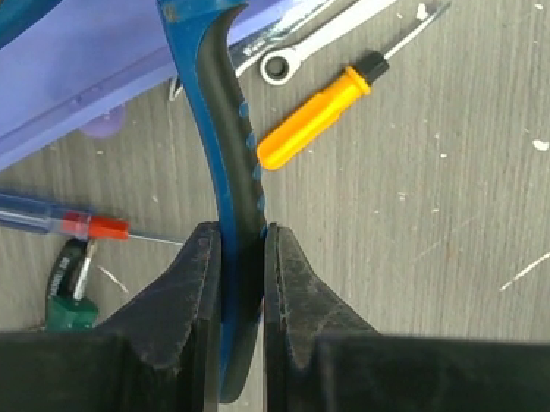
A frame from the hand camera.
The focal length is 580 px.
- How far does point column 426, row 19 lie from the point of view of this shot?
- Somewhere near 30.5 centimeters.
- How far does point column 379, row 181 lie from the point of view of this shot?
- Somewhere near 34.6 centimeters.
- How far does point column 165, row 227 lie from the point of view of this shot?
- Somewhere near 35.0 centimeters.
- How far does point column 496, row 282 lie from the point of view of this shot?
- Somewhere near 37.7 centimeters.
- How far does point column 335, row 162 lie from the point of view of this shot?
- Somewhere near 34.0 centimeters.
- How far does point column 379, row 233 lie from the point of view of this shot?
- Somewhere near 35.9 centimeters.
